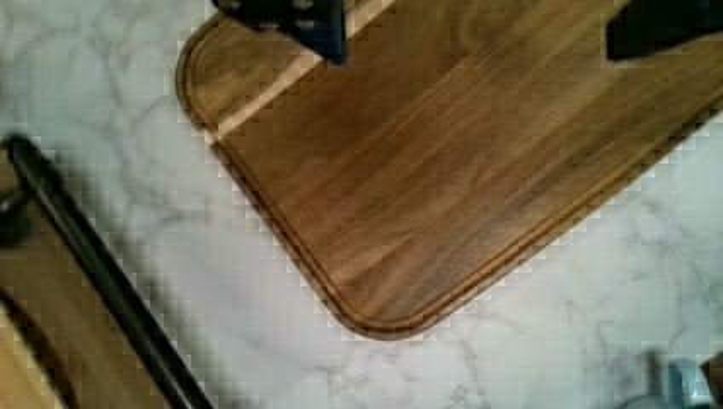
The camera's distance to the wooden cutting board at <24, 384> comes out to 0.305 m.
